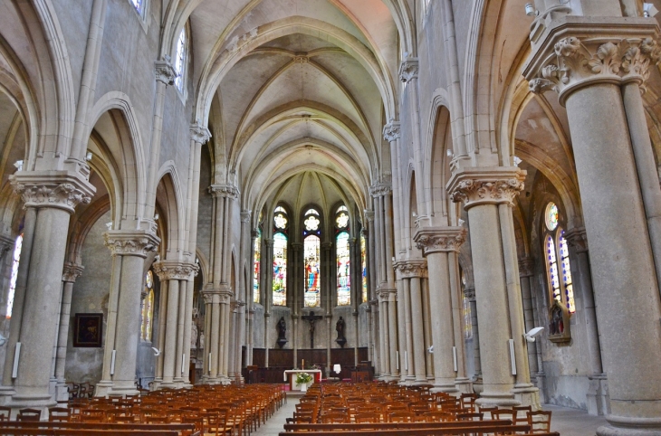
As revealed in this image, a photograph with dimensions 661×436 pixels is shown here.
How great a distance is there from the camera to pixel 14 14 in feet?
42.0

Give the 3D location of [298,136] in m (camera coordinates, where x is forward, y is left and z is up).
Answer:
(39.88, 2.29, 5.84)

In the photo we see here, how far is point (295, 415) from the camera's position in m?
9.45

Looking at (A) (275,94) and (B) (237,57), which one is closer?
(B) (237,57)

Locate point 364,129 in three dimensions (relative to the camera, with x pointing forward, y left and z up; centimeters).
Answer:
(3266, -198, 515)

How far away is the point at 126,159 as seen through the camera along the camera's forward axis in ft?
57.5

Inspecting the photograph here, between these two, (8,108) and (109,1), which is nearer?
(109,1)

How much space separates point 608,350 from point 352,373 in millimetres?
31325

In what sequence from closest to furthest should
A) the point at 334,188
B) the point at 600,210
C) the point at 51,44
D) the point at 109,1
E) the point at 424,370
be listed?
the point at 600,210
the point at 51,44
the point at 109,1
the point at 424,370
the point at 334,188

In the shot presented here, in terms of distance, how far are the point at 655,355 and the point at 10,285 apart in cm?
2431

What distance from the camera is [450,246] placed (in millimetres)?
15930

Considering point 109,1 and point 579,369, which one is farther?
point 579,369

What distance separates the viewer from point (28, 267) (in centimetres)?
1191

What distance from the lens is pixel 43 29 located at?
1198cm

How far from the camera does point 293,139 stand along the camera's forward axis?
3991cm

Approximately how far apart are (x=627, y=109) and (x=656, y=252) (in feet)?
5.69

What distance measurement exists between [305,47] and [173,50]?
10.6 metres

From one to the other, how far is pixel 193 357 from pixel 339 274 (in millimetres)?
16995

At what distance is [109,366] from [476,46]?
43.3ft

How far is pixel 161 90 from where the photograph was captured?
19281 millimetres

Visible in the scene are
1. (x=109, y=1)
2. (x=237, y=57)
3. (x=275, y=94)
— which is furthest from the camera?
(x=275, y=94)

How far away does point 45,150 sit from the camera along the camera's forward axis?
1248 centimetres

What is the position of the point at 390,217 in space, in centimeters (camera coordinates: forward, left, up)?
(2933, -316, 2)
